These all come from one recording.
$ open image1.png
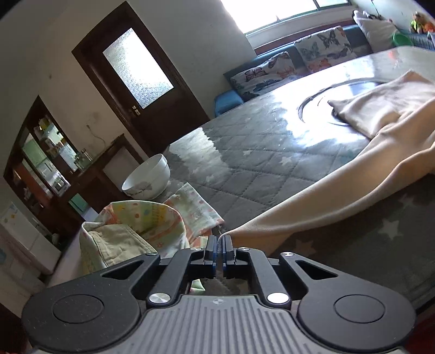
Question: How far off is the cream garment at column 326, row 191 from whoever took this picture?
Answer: 0.18 m

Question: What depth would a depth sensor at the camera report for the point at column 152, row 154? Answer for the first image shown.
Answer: 2.31 m

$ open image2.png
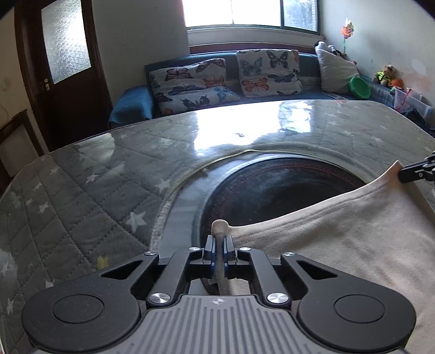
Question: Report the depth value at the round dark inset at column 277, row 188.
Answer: 0.23 m

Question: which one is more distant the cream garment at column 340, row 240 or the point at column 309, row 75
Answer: the point at column 309, row 75

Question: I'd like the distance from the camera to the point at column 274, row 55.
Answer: 1.42 m

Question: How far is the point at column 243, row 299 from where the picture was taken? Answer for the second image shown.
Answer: 0.07 m

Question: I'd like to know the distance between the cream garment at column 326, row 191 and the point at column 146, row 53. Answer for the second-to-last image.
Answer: 2.49 m

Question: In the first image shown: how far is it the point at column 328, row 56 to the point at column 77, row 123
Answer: 2.87 m

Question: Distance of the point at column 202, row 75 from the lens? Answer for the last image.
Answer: 1.38 m

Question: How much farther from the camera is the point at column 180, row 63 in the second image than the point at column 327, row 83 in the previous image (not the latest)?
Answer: 0.93 m

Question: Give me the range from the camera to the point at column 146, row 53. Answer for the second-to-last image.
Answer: 1.85 m

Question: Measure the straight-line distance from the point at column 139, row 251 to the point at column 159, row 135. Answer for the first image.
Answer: 2.28 m

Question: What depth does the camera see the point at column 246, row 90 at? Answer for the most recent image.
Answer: 1.51 m

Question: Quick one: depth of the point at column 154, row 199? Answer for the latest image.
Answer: 0.22 m

